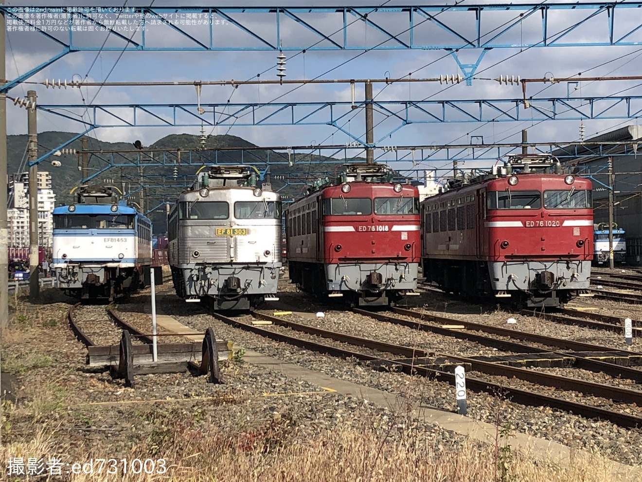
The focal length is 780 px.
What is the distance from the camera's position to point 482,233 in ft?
67.1

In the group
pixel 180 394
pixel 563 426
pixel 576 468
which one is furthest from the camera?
pixel 180 394

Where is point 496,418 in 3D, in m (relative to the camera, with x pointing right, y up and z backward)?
(1.96, -1.98, -8.77)

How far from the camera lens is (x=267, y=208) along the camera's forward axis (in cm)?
2103

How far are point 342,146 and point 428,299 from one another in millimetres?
8698

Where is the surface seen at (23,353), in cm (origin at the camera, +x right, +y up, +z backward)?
(-544, -206, -1430)

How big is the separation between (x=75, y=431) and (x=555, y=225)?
14.9 m

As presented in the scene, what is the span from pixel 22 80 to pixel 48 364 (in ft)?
15.7

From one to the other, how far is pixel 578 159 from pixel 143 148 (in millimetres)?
24372

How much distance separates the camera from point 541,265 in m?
19.9

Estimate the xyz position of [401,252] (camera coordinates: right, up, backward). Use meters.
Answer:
(2.18, -0.32, -21.09)

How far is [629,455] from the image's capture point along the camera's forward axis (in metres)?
7.36

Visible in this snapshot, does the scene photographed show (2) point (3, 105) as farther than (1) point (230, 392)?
Yes

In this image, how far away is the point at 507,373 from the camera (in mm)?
11266

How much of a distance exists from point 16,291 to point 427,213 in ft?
56.4

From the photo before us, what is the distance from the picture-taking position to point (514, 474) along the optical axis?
5.88m

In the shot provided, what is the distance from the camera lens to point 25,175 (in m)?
58.3

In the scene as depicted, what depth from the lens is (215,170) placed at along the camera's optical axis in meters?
22.0

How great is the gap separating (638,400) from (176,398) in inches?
222

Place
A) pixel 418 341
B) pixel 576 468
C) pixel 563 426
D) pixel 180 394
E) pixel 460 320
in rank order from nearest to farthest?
pixel 576 468 → pixel 563 426 → pixel 180 394 → pixel 418 341 → pixel 460 320

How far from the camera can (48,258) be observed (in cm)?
4688

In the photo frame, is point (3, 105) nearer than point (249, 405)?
No

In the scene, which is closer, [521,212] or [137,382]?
[137,382]
